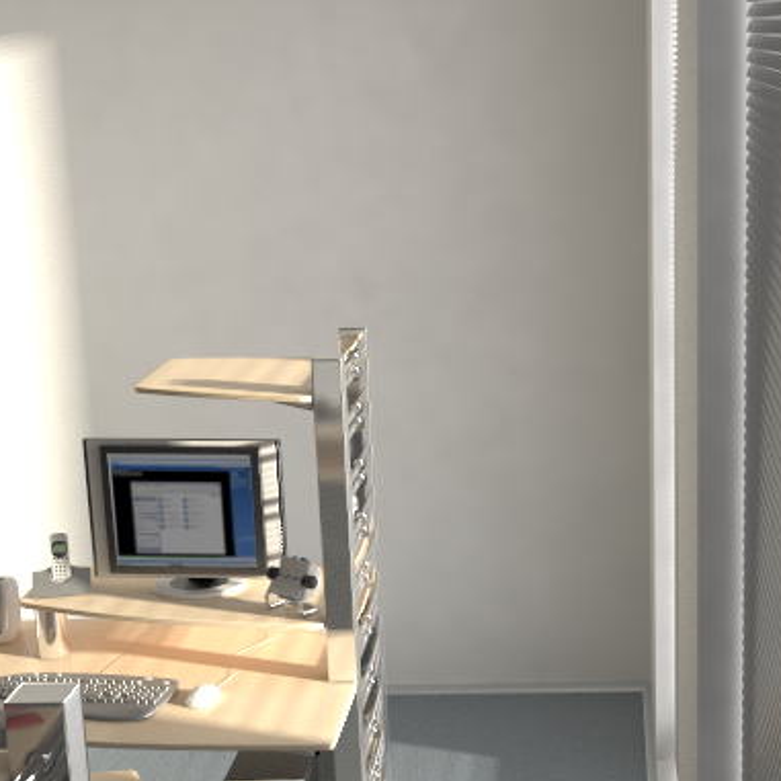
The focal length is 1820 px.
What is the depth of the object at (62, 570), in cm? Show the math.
Opposite edges: (59, 532), (59, 596)
True span ≈ 17.1 cm
Span in pixels = 596 − 532 = 64 px
Distance from the camera = focal length × true span / span in pixels = 1820 × 17.1 / 64 = 486.3 cm
